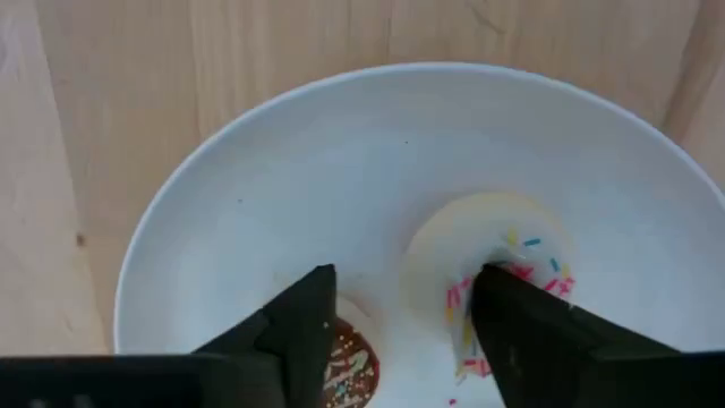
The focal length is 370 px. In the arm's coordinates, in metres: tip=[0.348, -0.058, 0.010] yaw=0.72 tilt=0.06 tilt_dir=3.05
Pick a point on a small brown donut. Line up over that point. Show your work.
Small brown donut: at (349, 368)
Spot straight below the gripper: (397, 248)
Gap right in the picture ≈ -0.014 m
Gap up in the picture ≈ -0.031 m
Picture right, in the arm's axes = (cos(yaw), sin(yaw)) = (cos(0.72), sin(0.72)) = (0.752, 0.659)
Picture up, in the arm's axes = (-sin(yaw), cos(yaw)) = (-0.659, 0.752)
Move = gap right × picture right + gap up × picture up = -0.014 × (0.752, 0.659) + (-0.031) × (-0.659, 0.752) = (0.010, -0.033) m
Target = tip + move = (0.348, -0.058) + (0.010, -0.033) = (0.358, -0.091) m
Distance to move = √(0.010² + (-0.033)²) = 0.034 m
Already lined up (within 0.02 m)? 0.034 ≥ 0.02, so no
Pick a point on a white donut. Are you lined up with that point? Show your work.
White donut: at (487, 243)
Spot straight below the gripper: (397, 248)
Gap right in the picture ≈ 0.027 m
Gap up in the picture ≈ 0.008 m
Picture right, in the arm's axes = (cos(yaw), sin(yaw)) = (cos(0.72), sin(0.72)) = (0.752, 0.659)
Picture up, in the arm's axes = (-sin(yaw), cos(yaw)) = (-0.659, 0.752)
Move = gap right × picture right + gap up × picture up = 0.027 × (0.752, 0.659) + 0.008 × (-0.659, 0.752) = (0.015, 0.024) m
Target = tip + move = (0.348, -0.058) + (0.015, 0.024) = (0.363, -0.034) m
Distance to move = √(0.015² + 0.024²) = 0.028 m
Lined up (within 0.02 m)? 0.028 ≥ 0.02, so no
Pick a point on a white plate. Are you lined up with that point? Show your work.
White plate: at (228, 215)
Spot straight below the gripper: (397, 248)
Gap right in the picture ≈ -0.055 m
Gap up in the picture ≈ 0.013 m
Picture right, in the arm's axes = (cos(yaw), sin(yaw)) = (cos(0.72), sin(0.72)) = (0.752, 0.659)
Picture up, in the arm's axes = (-sin(yaw), cos(yaw)) = (-0.659, 0.752)
Move = gap right × picture right + gap up × picture up = -0.055 × (0.752, 0.659) + 0.013 × (-0.659, 0.752) = (-0.050, -0.026) m
Target = tip + move = (0.348, -0.058) + (-0.050, -0.026) = (0.298, -0.084) m
Distance to move = √((-0.050)² + (-0.026)²) = 0.056 m
Lined up (within 0.02 m)? 0.056 ≥ 0.02, so no
